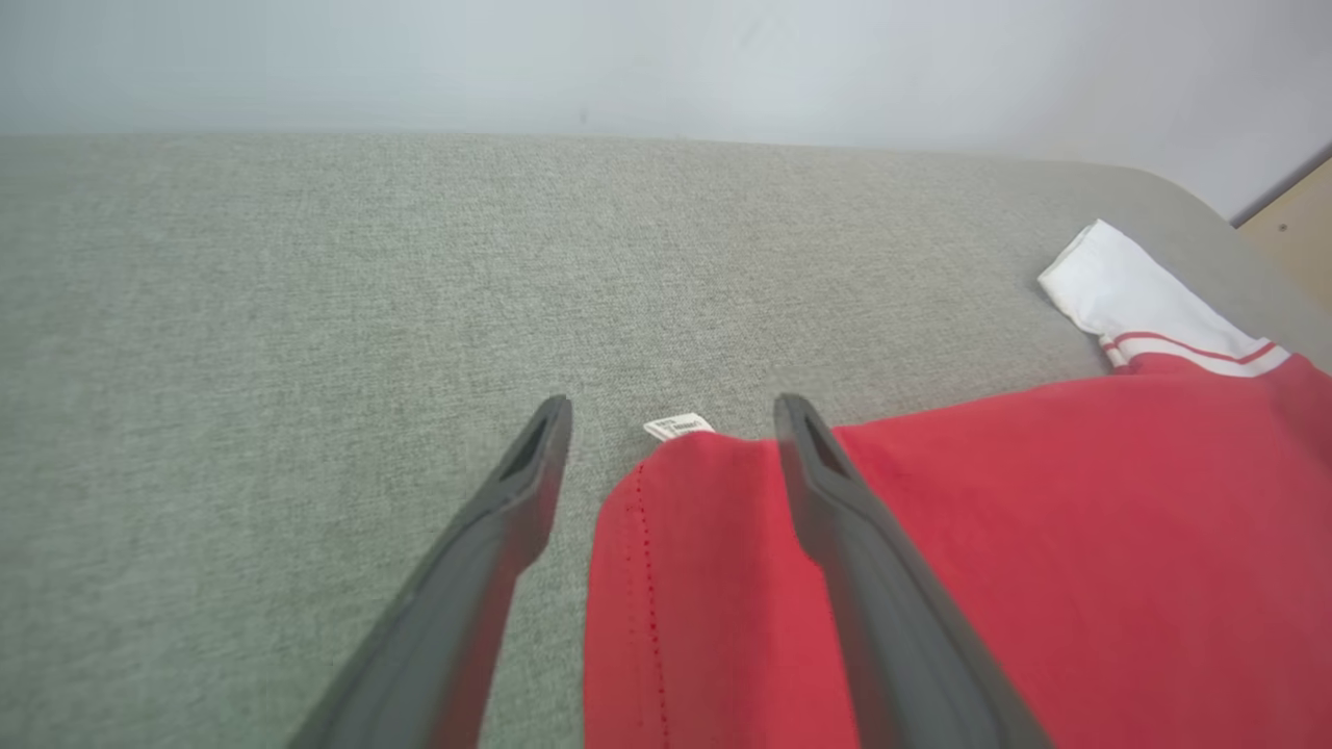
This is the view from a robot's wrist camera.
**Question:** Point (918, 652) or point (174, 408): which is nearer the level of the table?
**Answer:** point (174, 408)

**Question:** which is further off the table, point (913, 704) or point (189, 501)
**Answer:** point (913, 704)

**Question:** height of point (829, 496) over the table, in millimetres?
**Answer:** ~54 mm

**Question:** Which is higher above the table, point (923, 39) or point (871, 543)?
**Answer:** point (871, 543)

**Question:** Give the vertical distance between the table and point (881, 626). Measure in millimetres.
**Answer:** ~60 mm

